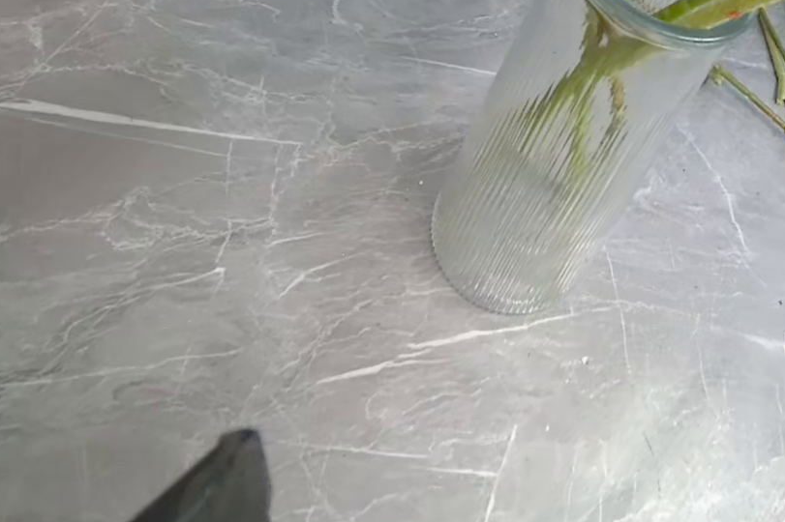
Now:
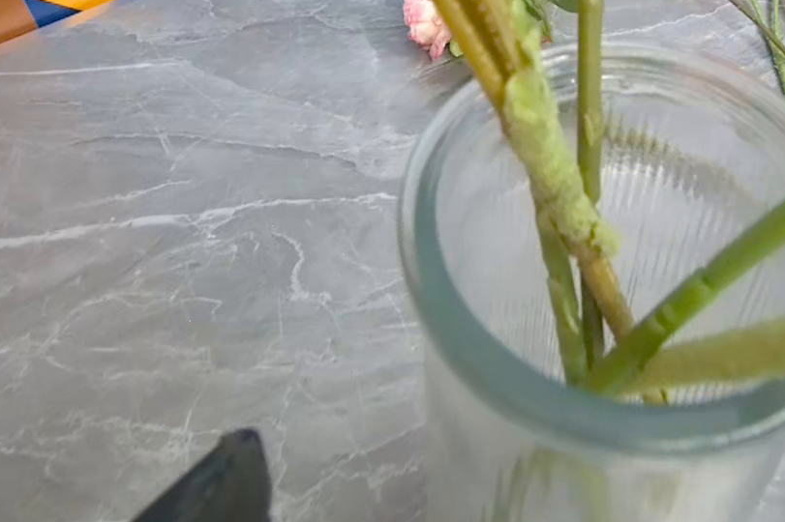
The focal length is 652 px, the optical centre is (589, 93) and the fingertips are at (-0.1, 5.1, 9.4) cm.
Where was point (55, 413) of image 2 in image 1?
[161, 56]
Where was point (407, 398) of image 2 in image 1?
[419, 105]
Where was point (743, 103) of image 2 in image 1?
out of view
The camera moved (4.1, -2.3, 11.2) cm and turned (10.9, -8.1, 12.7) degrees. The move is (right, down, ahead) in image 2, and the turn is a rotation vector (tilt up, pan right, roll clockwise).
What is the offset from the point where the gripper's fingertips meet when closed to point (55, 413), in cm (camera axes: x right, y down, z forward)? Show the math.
Same point in image 1: (161, 56)
Lens distortion: small
Corrected for the turn = (161, 56) rotated by (-10.9, 8.1, -12.7) degrees = (291, 258)
Shift in x = 291 - 55 = 236 px
Pixels from centre = 291 - 589 = -298 px
Depth = (focal length × move right - pixels from centre × move ahead) / shift = (652 × 4.1 - (-298) × 11.2) / 236 = (2673.2 - (-3337.6)) / 236 = 6010.8 / 236 = 25.5 cm
Right of the camera ≈ -20.9 cm
Down from the camera ≈ 11.7 cm
From the fingertips = (right, down, depth) - fingertips = (-20.9, 11.7, 25.5) - (-0.1, 5.1, 9.4) = (-20.8, 6.6, 16.1) cm
Between the fingers? no
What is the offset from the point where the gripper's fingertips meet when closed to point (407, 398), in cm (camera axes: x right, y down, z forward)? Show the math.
Same point in image 1: (419, 105)
Lens distortion: small, but non-square pixels can throw off triangulation
Depth ≈ 26.9 cm
Right of the camera ≈ -7.5 cm
Down from the camera ≈ 11.8 cm
From the fingertips = (right, down, depth) - fingertips = (-7.5, 11.8, 26.9) - (-0.1, 5.1, 9.4) = (-7.4, 6.7, 17.5) cm
Between the fingers? no
